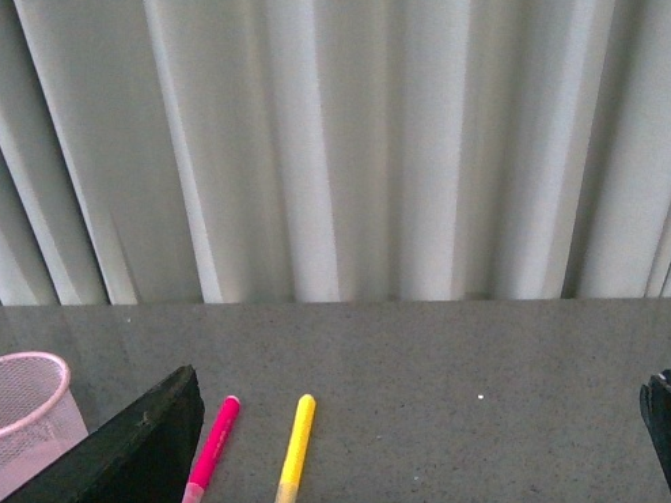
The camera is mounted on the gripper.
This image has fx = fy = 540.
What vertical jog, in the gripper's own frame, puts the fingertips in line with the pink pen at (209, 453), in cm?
down by 28.8
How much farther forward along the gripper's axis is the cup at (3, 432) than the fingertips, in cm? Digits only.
16.7
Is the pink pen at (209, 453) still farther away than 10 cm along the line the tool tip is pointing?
yes
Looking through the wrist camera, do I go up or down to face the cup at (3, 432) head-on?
down
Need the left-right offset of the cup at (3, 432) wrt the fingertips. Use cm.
left by 24.4
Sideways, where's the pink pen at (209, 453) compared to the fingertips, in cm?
left by 14.1
